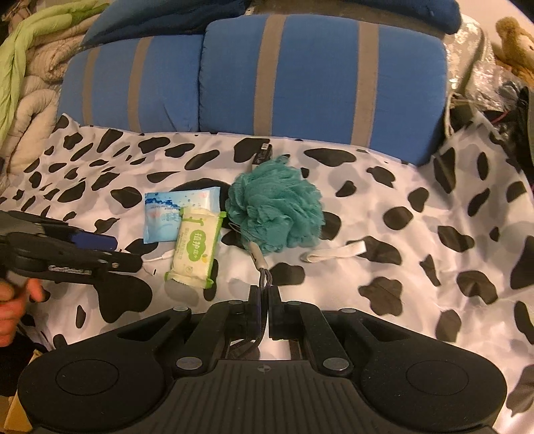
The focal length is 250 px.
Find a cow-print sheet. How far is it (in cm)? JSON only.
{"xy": [446, 268], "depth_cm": 29.9}
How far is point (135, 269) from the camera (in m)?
0.216
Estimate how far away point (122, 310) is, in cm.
27.4
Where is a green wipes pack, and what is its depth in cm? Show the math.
Pixel: (201, 225)
Edge pixels: (188, 285), (202, 208)
Apparent span = sqrt((202 - 188)^2 + (285 - 208)^2) = 78 px
True span: about 10.4 cm
Distance = focal length * true span / apparent span = 250 * 10.4 / 78 = 33.3 cm
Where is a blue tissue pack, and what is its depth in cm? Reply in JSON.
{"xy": [162, 207], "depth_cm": 35.6}
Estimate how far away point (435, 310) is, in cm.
25.0
